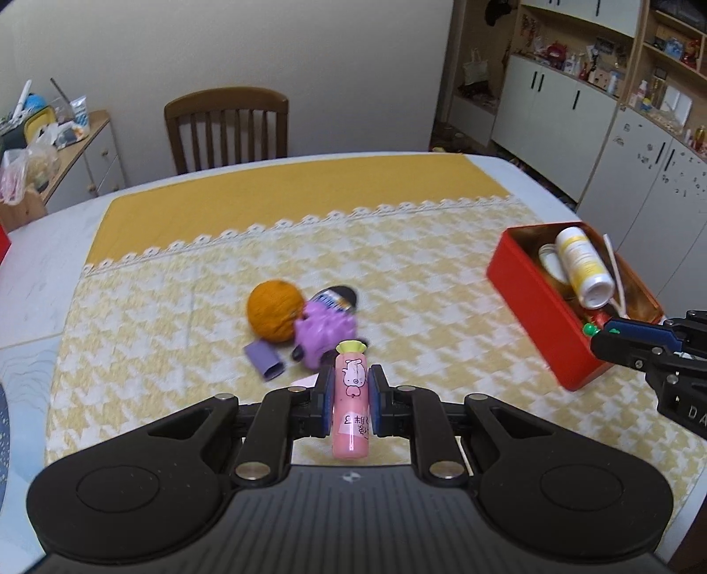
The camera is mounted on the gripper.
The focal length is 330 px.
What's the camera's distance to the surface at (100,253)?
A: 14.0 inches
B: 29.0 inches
A
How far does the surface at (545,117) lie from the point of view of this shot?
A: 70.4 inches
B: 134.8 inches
A
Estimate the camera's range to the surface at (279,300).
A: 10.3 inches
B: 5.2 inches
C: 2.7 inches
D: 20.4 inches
A
